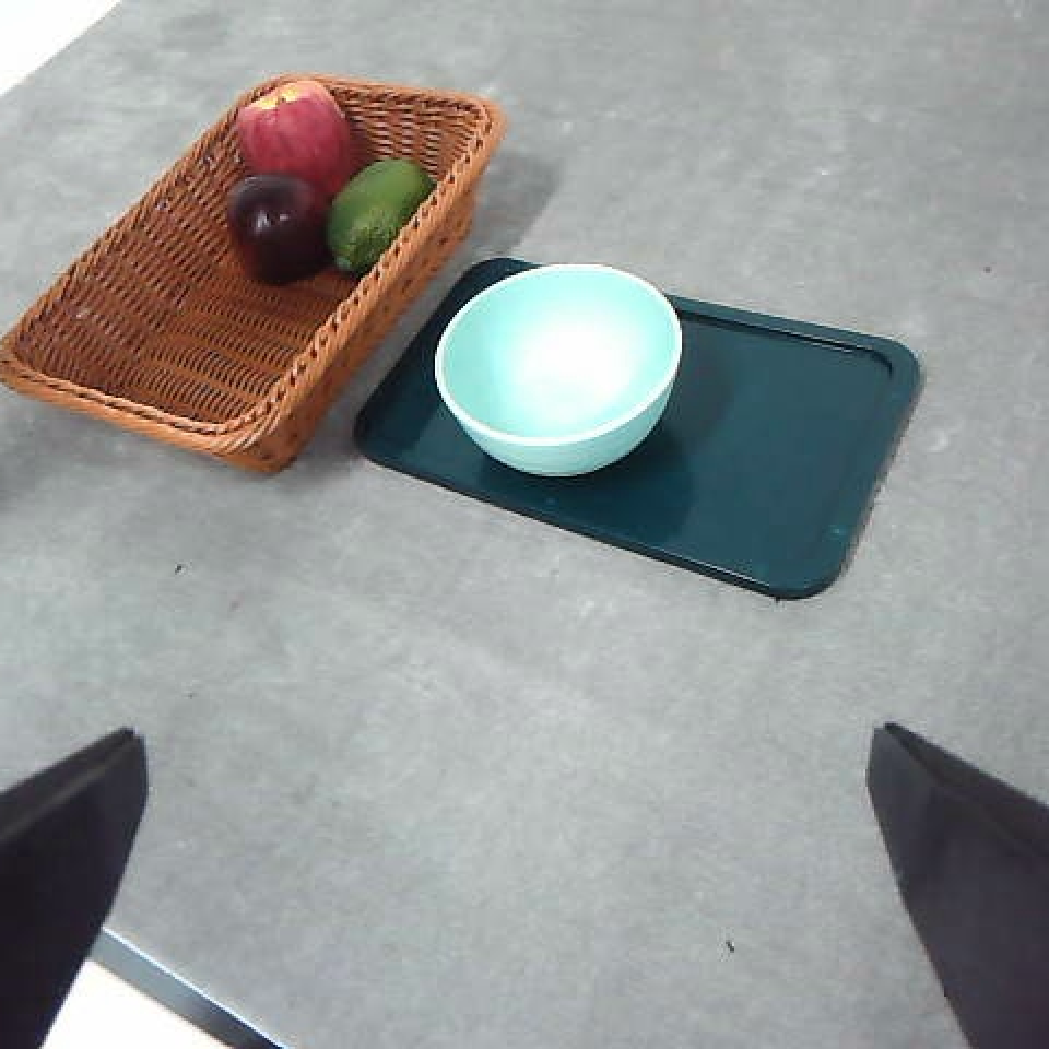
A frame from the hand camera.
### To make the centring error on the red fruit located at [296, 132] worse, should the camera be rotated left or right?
right

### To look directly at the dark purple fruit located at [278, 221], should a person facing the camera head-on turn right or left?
right

